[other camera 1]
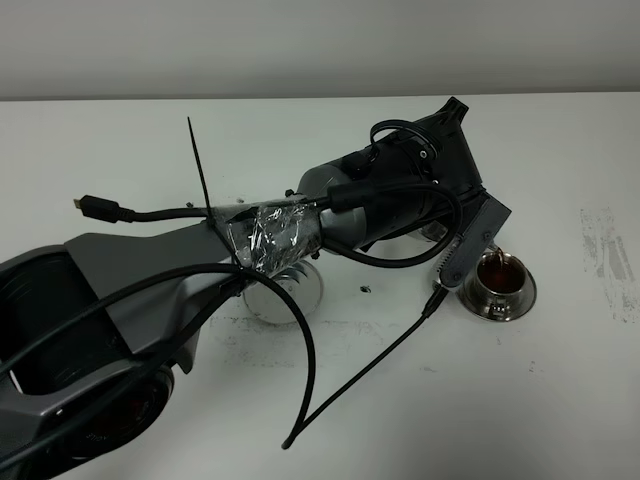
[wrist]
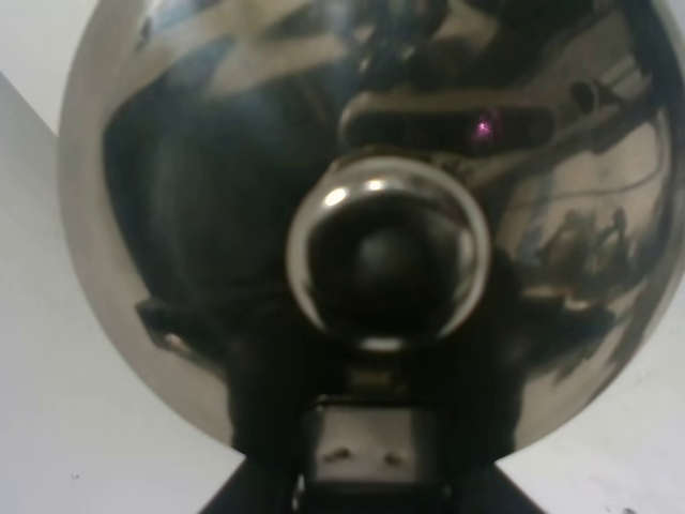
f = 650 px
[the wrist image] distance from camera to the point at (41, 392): 391 millimeters.
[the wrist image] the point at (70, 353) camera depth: 403 millimeters.
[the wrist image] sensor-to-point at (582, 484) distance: 334 millimeters.
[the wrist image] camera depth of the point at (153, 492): 424 millimeters.
